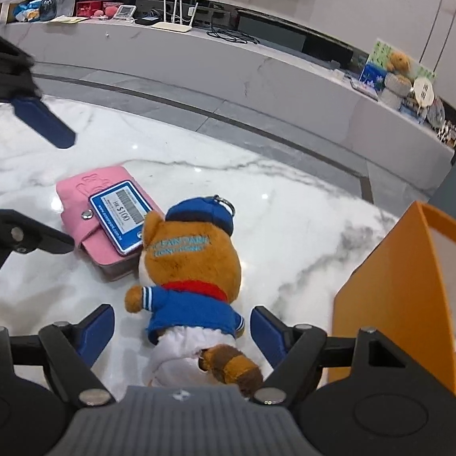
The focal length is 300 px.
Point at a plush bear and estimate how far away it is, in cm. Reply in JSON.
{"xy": [189, 261], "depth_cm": 16.4}
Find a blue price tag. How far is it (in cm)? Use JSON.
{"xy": [120, 209], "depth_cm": 21.1}
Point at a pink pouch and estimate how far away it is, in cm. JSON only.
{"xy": [74, 191], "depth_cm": 22.9}
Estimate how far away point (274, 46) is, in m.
1.31
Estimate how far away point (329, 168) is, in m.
1.12
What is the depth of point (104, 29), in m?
1.32
